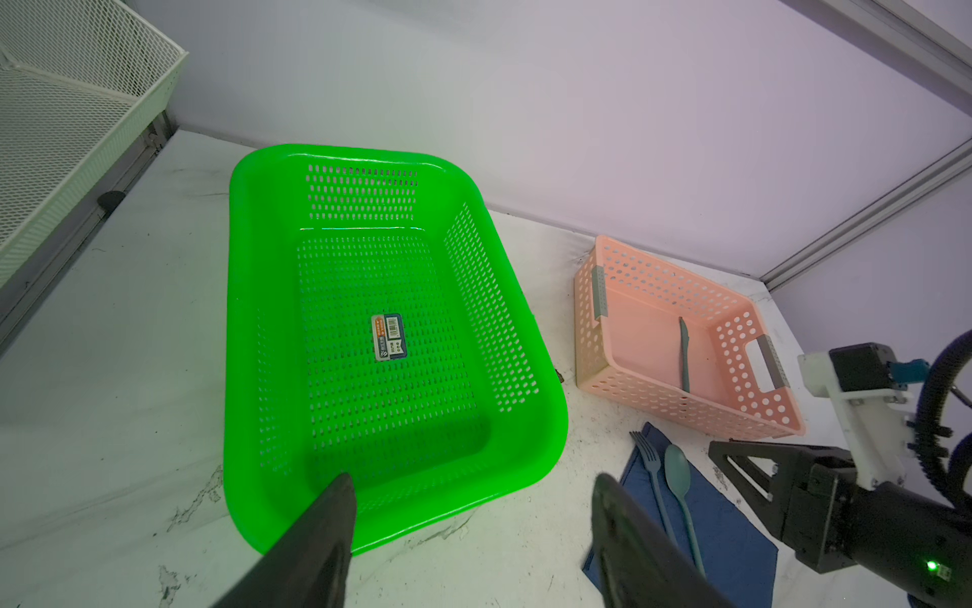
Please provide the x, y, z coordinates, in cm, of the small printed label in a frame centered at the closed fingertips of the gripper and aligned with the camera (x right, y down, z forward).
(-10.2, -0.9, 30.2)
